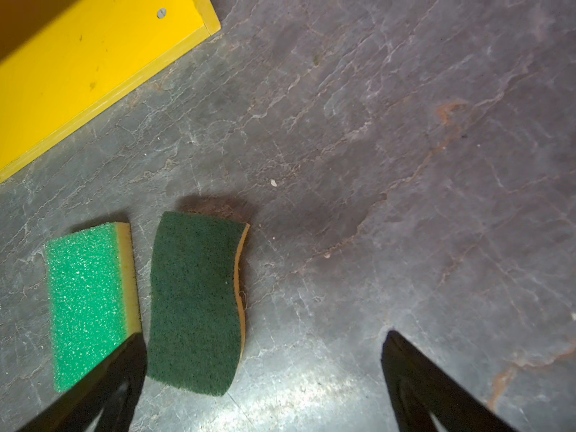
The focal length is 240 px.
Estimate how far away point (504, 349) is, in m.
0.146
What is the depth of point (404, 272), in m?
0.163
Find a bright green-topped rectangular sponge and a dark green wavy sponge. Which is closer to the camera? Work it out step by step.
Bright green-topped rectangular sponge: pixel (90, 267), depth ≈ 19.6 cm
Dark green wavy sponge: pixel (196, 311), depth ≈ 16.6 cm
Compare the depths: 16.6 < 19.6
Answer: dark green wavy sponge
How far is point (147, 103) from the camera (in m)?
0.227
